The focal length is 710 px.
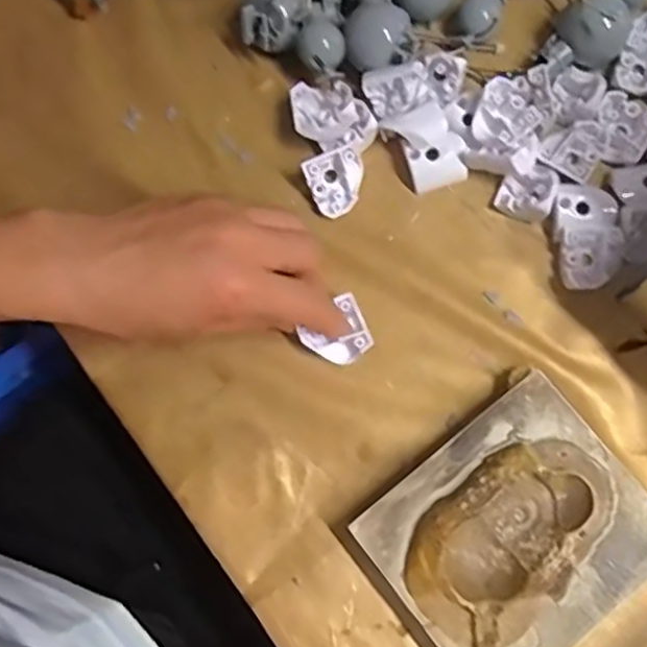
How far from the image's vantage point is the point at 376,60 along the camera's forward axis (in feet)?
1.220

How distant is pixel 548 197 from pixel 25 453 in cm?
39.1

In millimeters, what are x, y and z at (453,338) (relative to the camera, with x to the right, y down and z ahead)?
(67, 8, 359)

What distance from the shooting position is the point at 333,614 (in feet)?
1.126

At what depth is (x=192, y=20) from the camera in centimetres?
41.6

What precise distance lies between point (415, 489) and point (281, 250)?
12.5 cm

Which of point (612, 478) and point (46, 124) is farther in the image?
point (46, 124)

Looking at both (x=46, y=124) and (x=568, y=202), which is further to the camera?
(x=46, y=124)

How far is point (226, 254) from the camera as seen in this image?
31.3 cm

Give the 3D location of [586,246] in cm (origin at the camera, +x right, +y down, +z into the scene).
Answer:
(13.6, -4.0, 35.4)

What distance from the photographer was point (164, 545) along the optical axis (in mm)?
468

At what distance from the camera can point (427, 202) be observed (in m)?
0.375

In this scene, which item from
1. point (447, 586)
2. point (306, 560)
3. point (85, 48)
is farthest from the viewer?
point (85, 48)

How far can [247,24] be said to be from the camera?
38.3cm

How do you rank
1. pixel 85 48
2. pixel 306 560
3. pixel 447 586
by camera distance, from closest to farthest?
pixel 447 586, pixel 306 560, pixel 85 48

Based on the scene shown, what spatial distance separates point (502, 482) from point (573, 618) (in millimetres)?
66

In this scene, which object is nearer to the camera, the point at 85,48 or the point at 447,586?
the point at 447,586

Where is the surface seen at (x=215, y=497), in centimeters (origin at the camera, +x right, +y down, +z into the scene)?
(-5.3, 8.7, 36.3)

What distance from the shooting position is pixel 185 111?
0.411m

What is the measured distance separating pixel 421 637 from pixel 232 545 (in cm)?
10.1

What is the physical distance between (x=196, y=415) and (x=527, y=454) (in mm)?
166

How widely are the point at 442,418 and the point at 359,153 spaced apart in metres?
0.147

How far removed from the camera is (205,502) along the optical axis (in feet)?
1.191
